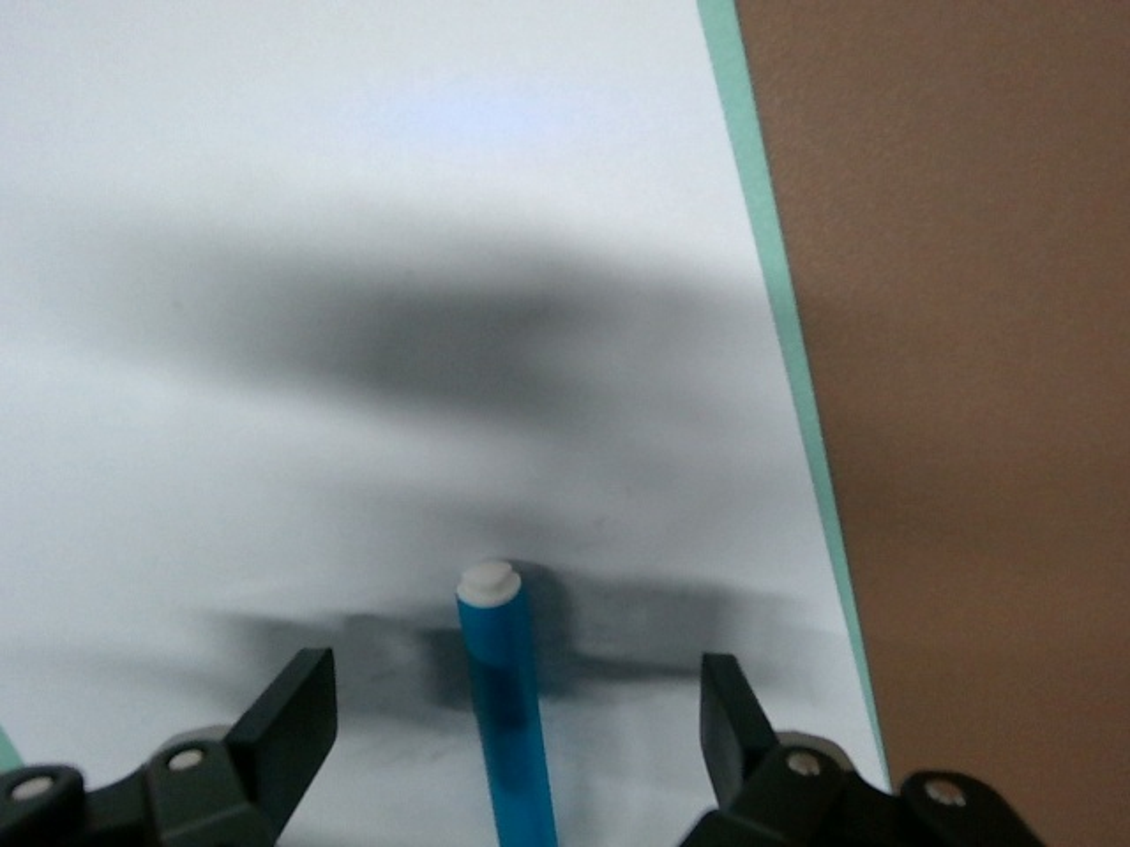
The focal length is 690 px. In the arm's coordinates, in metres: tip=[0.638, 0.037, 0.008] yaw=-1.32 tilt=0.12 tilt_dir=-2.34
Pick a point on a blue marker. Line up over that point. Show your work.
Blue marker: pixel (504, 708)
Spot straight below the gripper: (524, 675)
Error right in the image ≈ -0.005 m
Error up in the image ≈ -0.007 m
Image right, in the arm's axes = (cos(yaw), sin(yaw)) = (cos(-1.32), sin(-1.32)) = (0.248, -0.969)
Image up, in the arm's axes = (-sin(yaw), cos(yaw)) = (0.969, 0.248)
Move = error right × image right + error up × image up = -0.005 × (0.248, -0.969) + (-0.007) × (0.969, 0.248) = (-0.008, 0.003) m
New position = tip + move = (0.638, 0.037) + (-0.008, 0.003) = (0.630, 0.040) m
Distance to move = √((-0.008)² + 0.003²) = 0.009 m
Lined up already (within 0.02 m)? 0.009 < 0.02, so yes
